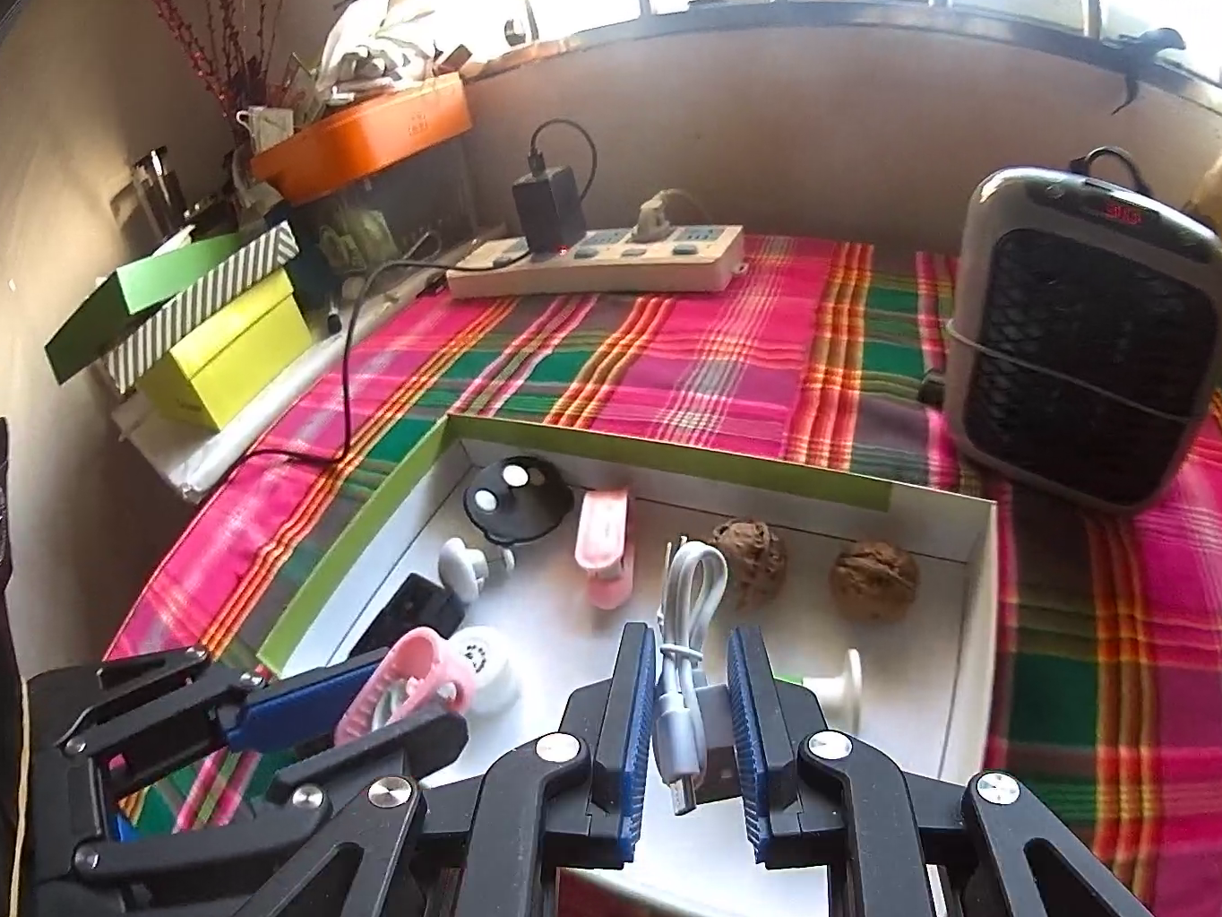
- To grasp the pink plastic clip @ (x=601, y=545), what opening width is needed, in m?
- approx. 0.020 m
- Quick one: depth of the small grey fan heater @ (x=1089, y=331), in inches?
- approx. 5.8 in
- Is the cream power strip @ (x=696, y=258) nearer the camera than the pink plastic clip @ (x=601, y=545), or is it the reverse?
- the pink plastic clip
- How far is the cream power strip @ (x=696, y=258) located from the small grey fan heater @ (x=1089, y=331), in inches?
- approx. 10.5 in
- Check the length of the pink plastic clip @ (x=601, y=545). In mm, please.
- approx. 44 mm
